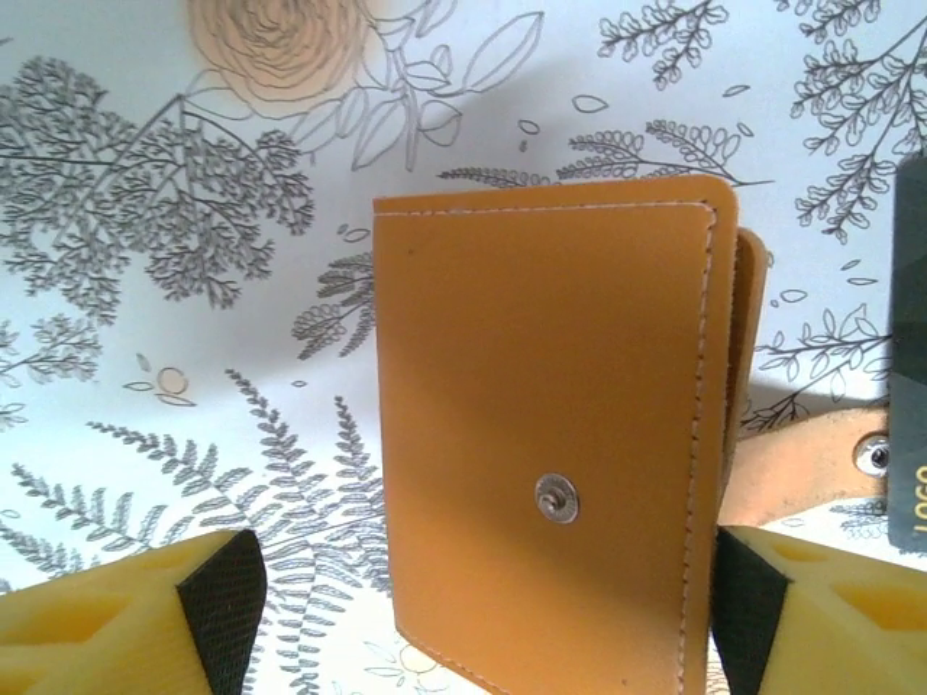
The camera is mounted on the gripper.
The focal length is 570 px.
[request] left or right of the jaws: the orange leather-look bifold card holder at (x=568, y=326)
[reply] Right
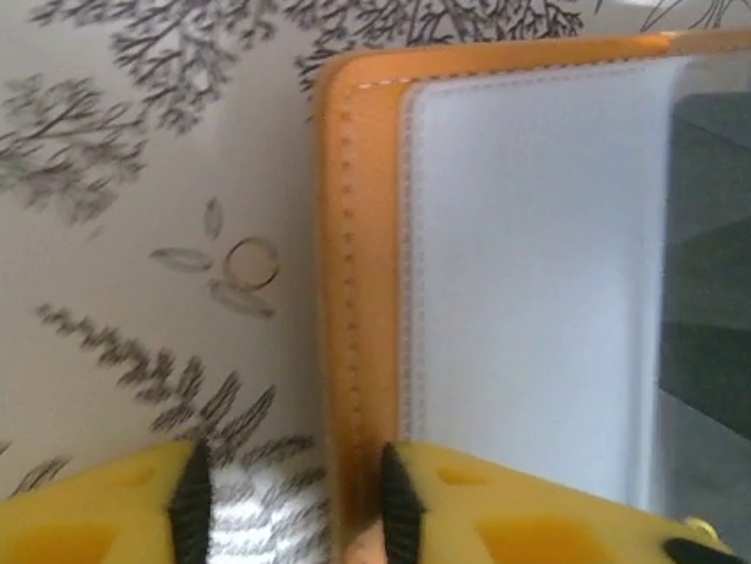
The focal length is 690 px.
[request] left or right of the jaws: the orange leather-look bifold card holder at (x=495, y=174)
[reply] Right
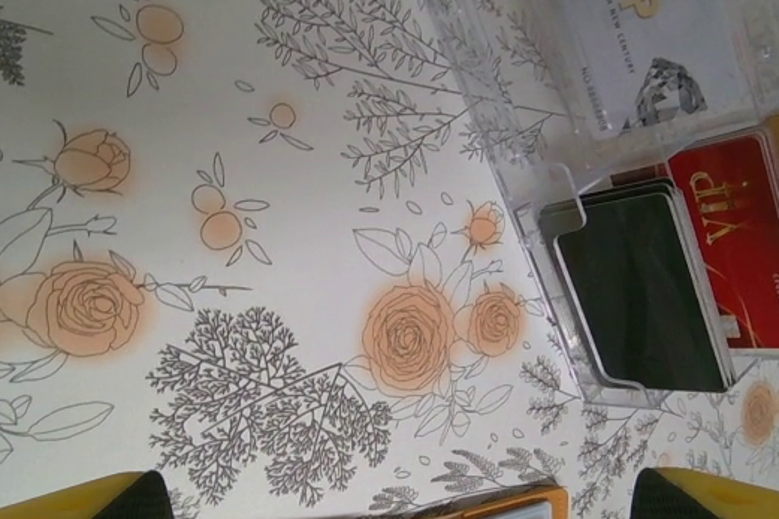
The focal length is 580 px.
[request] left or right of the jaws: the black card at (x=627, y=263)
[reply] Right
